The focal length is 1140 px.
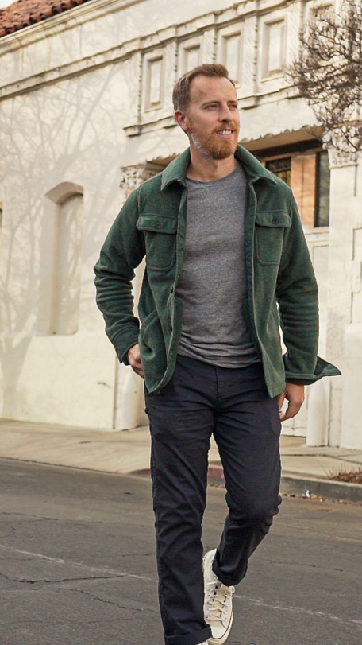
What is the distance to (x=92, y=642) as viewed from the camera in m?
4.80

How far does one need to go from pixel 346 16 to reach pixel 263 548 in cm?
765

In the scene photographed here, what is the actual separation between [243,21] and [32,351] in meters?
7.40

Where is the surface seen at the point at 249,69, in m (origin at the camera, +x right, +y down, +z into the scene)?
(1.03, -3.78, 17.14)

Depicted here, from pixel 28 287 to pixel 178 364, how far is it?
17853 millimetres

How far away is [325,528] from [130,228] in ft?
17.5

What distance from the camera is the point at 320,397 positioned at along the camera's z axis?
15.6 m

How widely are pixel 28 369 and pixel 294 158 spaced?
7.17 m

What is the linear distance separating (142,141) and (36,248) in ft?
11.7

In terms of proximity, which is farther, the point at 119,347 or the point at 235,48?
the point at 235,48

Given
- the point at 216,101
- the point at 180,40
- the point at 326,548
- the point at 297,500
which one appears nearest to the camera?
the point at 216,101

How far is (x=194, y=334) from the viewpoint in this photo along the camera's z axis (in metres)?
4.17

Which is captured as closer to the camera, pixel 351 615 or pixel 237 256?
pixel 237 256

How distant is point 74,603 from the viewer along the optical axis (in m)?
5.59

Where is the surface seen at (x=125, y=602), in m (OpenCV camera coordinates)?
(-0.28, 1.38, 5.66)

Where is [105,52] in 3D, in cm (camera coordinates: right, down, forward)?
(-133, -473, 2000)

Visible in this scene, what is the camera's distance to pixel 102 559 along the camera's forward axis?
6957 millimetres

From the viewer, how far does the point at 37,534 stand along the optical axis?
25.9 feet

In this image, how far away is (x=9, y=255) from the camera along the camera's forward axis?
22385 mm

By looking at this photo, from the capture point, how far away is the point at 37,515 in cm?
895

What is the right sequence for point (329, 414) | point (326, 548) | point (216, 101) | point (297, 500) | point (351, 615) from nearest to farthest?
point (216, 101)
point (351, 615)
point (326, 548)
point (297, 500)
point (329, 414)

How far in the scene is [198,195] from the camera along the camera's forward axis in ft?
13.9
